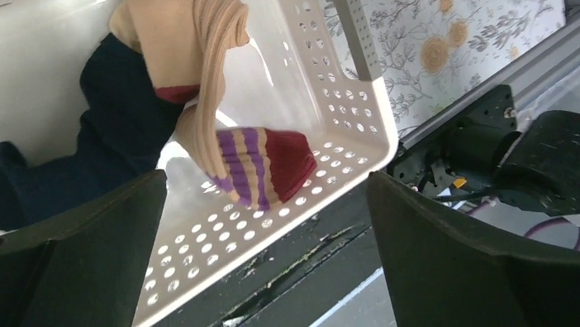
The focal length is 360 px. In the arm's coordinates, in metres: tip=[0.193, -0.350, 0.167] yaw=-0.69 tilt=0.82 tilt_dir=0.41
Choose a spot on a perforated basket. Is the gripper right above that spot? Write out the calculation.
Perforated basket: at (16, 12)
Going straight down, the gripper lands at: (213, 143)
Gap right in the picture ≈ -0.107 m
Gap up in the picture ≈ 0.081 m
Picture right, in the arm's axes = (cos(yaw), sin(yaw)) = (cos(-0.69), sin(-0.69)) = (0.771, -0.637)
Picture up, in the arm's axes = (-sin(yaw), cos(yaw)) = (0.637, 0.771)
Move = gap right × picture right + gap up × picture up = -0.107 × (0.771, -0.637) + 0.081 × (0.637, 0.771) = (-0.031, 0.131) m
Goal = tip + move = (0.193, -0.350) + (-0.031, 0.131) = (0.162, -0.219) m
Length of the move = √((-0.031)² + 0.131²) = 0.135 m
Lined up (within 0.02 m)? 0.135 ≥ 0.02, so no
